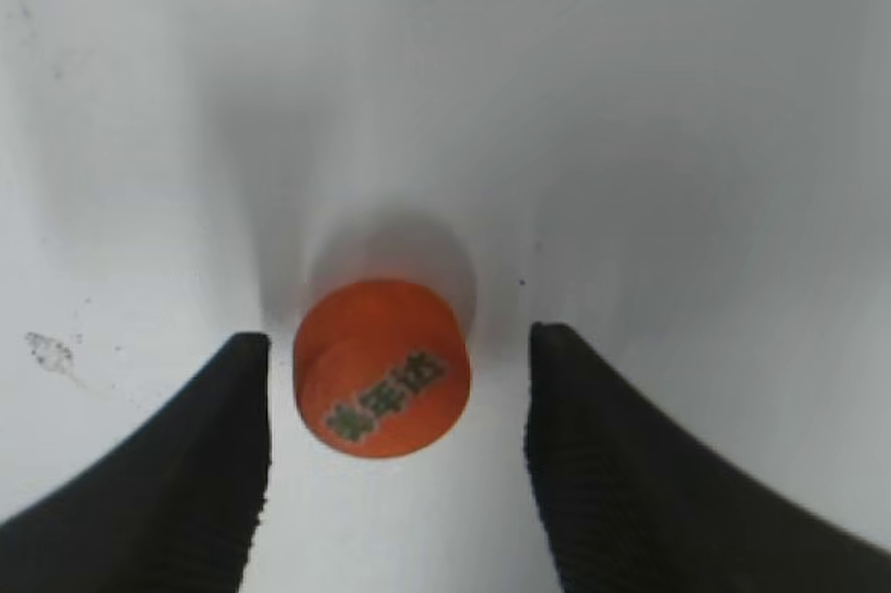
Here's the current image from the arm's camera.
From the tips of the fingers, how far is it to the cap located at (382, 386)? 0.009 meters
